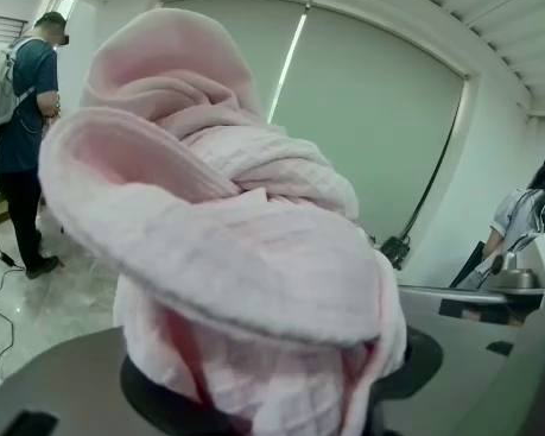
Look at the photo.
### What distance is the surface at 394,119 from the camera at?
Looks like 1.355 meters.

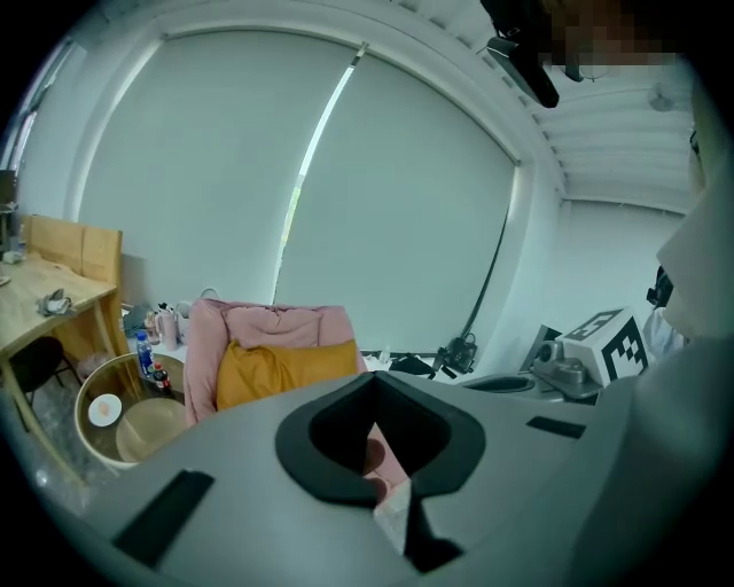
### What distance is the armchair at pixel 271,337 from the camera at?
Looks like 0.577 meters.

